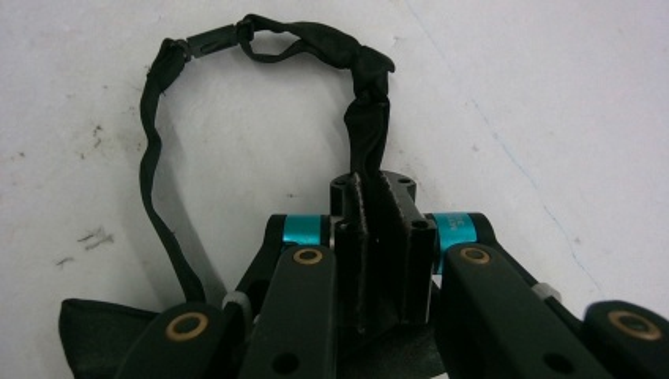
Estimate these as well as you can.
**Question:** I want the depth gap: how far behind pixel <354, 340> is pixel <123, 166> (mm)? Reply in plain English.
**Answer:** Roughly 29 mm.

**Question:** Which lies at a shorter distance from the camera: pixel <426, 97> or pixel <418, 333>? Reply in plain English.
**Answer:** Pixel <418, 333>, it seems.

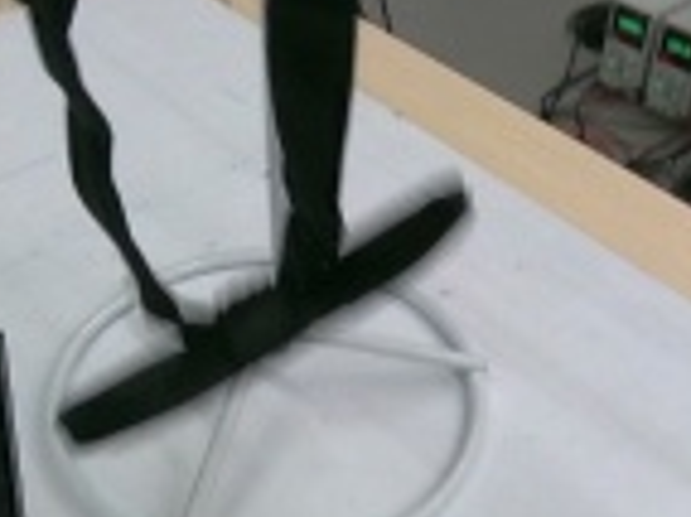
**Question:** I want the depth gap: how far behind pixel <432, 393> is pixel <654, 258> (mm)? Reply in plain English.
**Answer:** Roughly 82 mm.

**Question:** Which lies at a shorter distance from the camera: pixel <200, 272> or pixel <509, 446>? Reply in plain English.
**Answer:** Pixel <509, 446>, it seems.

